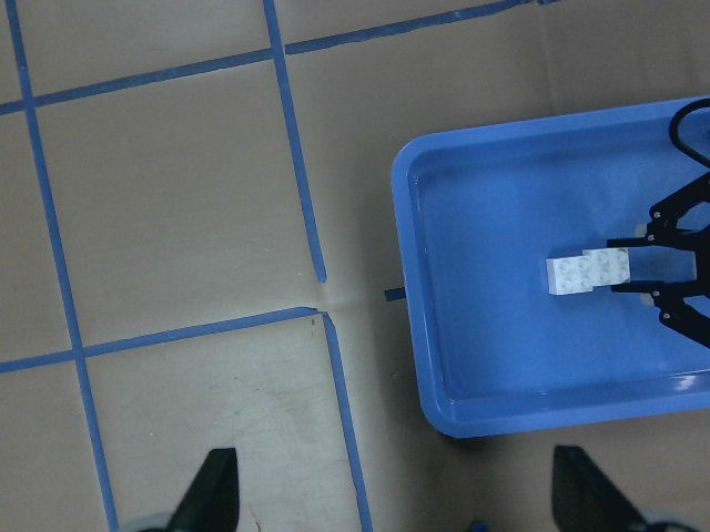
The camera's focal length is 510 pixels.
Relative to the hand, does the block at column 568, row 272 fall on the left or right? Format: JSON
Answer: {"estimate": "right"}
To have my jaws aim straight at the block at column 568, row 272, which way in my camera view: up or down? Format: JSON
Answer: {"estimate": "up"}
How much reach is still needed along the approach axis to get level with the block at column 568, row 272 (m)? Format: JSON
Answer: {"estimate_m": 0.296}
